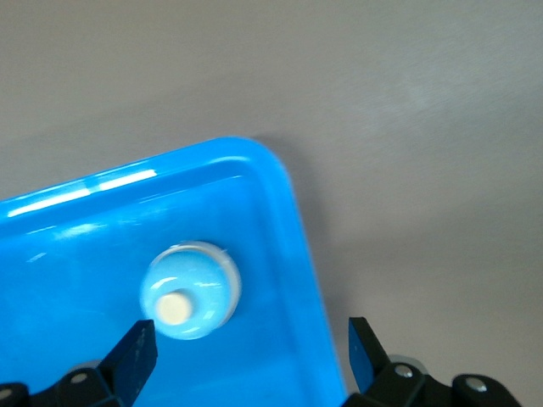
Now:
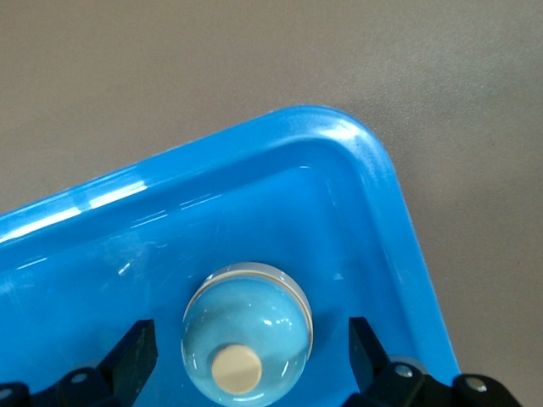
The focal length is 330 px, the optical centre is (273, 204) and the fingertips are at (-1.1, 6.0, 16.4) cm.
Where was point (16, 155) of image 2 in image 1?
[39, 150]
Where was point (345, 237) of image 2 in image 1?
[264, 230]
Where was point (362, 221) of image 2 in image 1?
[270, 220]
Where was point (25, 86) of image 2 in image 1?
[47, 102]
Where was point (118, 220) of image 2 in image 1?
[112, 202]
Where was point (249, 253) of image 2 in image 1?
[200, 232]
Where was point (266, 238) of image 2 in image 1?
[211, 224]
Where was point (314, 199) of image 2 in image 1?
[244, 200]
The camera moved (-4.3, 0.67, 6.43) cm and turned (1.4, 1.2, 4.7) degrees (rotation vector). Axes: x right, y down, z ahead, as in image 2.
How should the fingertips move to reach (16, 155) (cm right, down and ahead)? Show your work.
Match in image 1: (39, 150)
Lens distortion: small
Corrected for the turn = (39, 150) rotated by (-1.4, -1.2, -4.7) degrees = (26, 177)
Disparity in y = 177 − 155 = 22 px
Pixels from centre = 177 − 204 = -27 px
Depth = (focal length × move down − pixels from centre × move ahead) / disparity = (330 × 0.67 − (-27) × 6.43) / 22 = (221.1 − (-173.61)) / 22 = 394.71 / 22 = 17.9 cm
Right of the camera ≈ -14.1 cm
Down from the camera ≈ -2.7 cm
Offset = (right, down, depth) − fingertips = (-14.1, -2.7, 17.9) − (-1.1, 6.0, 16.4) = (-13.0, -8.7, 1.5) cm
Between the fingers? no
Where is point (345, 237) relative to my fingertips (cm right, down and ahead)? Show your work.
Match in image 1: (264, 230)
Lens distortion: small
Corrected for the turn = (264, 230) rotated by (-1.4, -1.2, -4.7) degrees = (260, 239)
Disparity in x = 260 − 345 = -85 px
Pixels from centre = 260 − 273 = -13 px
Depth = (focal length × move right − pixels from centre × move ahead) / disparity = (330 × (-4.3) − (-13) × 6.43) / (-85) = (-1419 − (-83.59)) / (-85) = -1335.41 / (-85) = 15.7 cm
Right of the camera = (x − centre x) × depth / focal length = (345 − 273) × 15.7 / 330 = 3.4 cm
Down from the camera = (y − centre y) × depth / focal length = (237 − 204) × 15.7 / 330 = 1.6 cm
Offset = (right, down, depth) − fingertips = (3.4, 1.6, 15.7) − (-1.1, 6.0, 16.4) = (4.5, -4.4, -0.7) cm
Between the fingers? no
